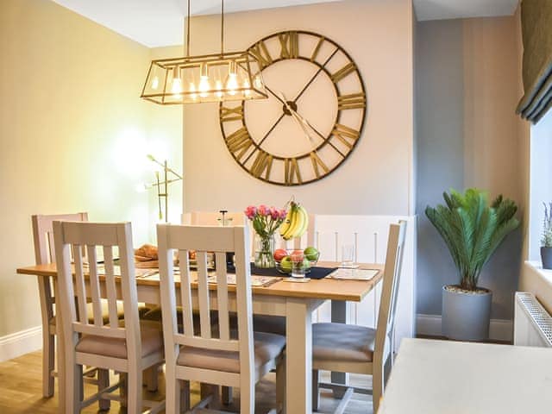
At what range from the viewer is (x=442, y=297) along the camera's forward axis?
4.03 m

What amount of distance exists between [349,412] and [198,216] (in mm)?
1588

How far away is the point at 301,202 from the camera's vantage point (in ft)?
13.7

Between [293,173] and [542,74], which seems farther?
[293,173]

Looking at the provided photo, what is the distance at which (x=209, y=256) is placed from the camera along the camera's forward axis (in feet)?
9.59

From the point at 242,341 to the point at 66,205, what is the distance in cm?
264

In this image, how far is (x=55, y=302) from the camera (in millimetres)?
2838

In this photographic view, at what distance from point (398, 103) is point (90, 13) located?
2548 millimetres

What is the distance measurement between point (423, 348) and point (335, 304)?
200 cm

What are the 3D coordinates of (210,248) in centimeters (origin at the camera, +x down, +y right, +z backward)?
(17, -26, -211)

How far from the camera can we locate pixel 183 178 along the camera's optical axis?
4.44 metres

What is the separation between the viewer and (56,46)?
412 cm

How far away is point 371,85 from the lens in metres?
3.96

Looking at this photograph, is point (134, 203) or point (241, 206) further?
point (134, 203)

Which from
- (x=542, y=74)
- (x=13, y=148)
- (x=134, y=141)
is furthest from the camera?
(x=134, y=141)

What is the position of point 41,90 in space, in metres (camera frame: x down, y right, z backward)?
(-0.87, -1.76, -3.99)

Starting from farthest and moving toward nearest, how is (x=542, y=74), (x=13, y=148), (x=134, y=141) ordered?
(x=134, y=141)
(x=13, y=148)
(x=542, y=74)

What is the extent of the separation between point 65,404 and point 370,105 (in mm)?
2803

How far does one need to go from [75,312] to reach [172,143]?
2952mm

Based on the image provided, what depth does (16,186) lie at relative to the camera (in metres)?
3.76

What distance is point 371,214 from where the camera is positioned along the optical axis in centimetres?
400

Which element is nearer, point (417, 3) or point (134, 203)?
point (417, 3)

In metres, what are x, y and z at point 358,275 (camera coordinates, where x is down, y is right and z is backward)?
(0.34, 0.40, -2.60)
